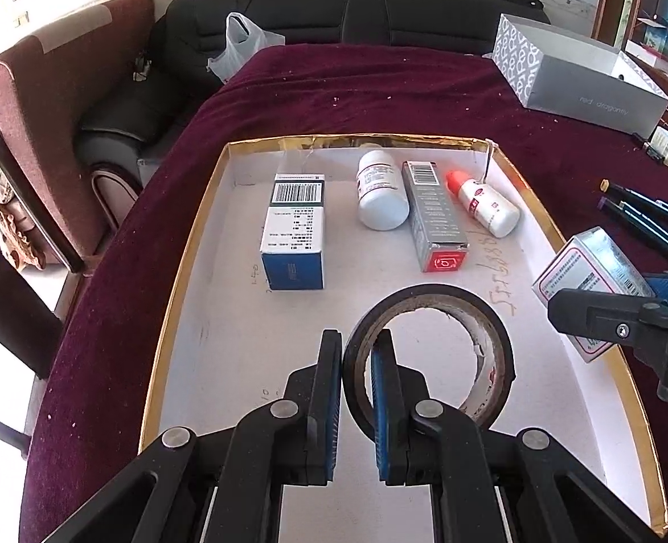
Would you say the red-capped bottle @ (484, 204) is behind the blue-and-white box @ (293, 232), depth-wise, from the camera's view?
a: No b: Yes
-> b
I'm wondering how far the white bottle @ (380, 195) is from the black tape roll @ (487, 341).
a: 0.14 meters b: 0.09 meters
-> a
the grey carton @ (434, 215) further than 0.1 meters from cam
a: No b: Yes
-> b
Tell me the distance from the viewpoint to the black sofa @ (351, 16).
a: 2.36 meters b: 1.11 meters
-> b
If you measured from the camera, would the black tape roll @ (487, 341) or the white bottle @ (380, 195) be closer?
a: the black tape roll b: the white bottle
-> a
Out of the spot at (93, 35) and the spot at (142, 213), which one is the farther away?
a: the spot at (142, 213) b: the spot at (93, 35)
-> b
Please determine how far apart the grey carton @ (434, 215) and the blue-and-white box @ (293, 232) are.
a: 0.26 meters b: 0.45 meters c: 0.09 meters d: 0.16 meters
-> c
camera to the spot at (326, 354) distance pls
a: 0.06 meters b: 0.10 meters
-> b
